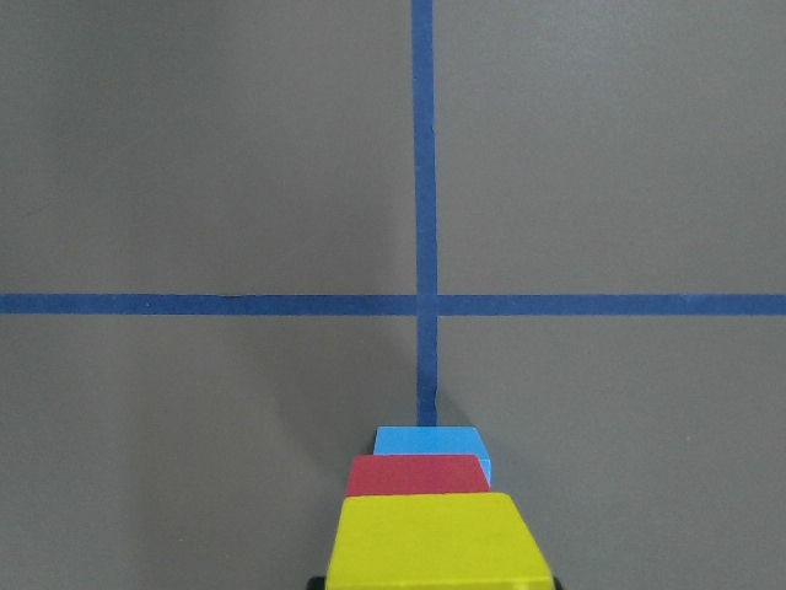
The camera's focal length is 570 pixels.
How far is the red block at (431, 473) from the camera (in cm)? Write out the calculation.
Physical size ≈ 4.8 cm
Edge pixels: (348, 475), (482, 472)
Size in the image = √((482 - 348)² + (475 - 472)²) = 134 px
Depth = focal length × physical size / size in the image = 570 × 4.8 / 134 = 20.4 cm
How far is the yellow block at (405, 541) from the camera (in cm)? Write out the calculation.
Physical size ≈ 5.0 cm
Edge pixels: (335, 541), (534, 541)
Size in the image = 534 - 335 = 199 px
Depth = focal length × physical size / size in the image = 570 × 5.0 / 199 = 14.3 cm
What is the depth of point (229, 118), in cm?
27.3
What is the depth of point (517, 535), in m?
0.14
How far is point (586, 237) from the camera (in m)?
0.27
